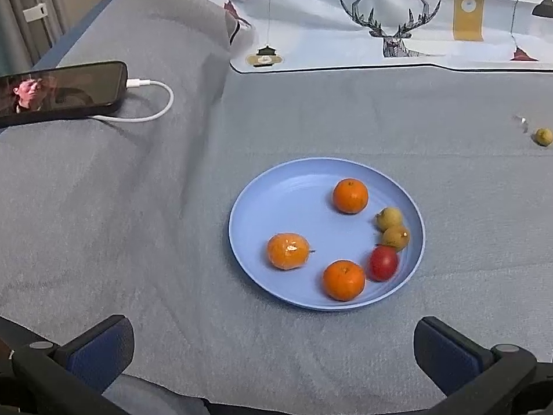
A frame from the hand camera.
the on-screen vertical direction for getting the grey cloth near (86, 223) to the phone is up
Vertical direction in the photo, the blue plate near (266, 205) to the phone: up.
Horizontal move in the image needed to bring the phone to the blue plate near (266, 205): right.
Since the phone won't move, the red cherry tomato near (383, 263) must go to the left in the image to meet it.
The grey cloth near (86, 223) reaches the red cherry tomato near (383, 263) after moving, by the camera's directions, 24.3 cm to the right, 3.9 cm down and 8.9 cm forward.
